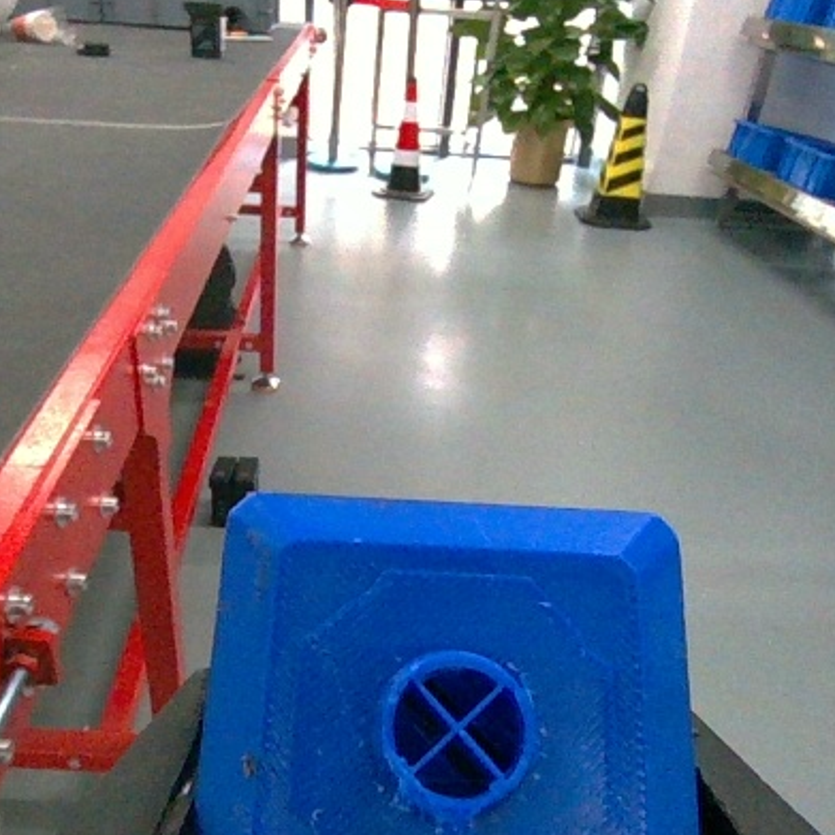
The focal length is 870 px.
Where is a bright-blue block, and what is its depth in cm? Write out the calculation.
Pixel: (447, 784)
Edges: (203, 736), (690, 736)
Apparent span = 690 - 203 = 487 px
Real span ≈ 4.1 cm
Depth = focal length · real span / apparent span = 870 · 4.1 / 487 = 7.3 cm
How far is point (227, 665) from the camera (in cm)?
7.6
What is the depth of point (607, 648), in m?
0.07
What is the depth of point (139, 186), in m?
1.15
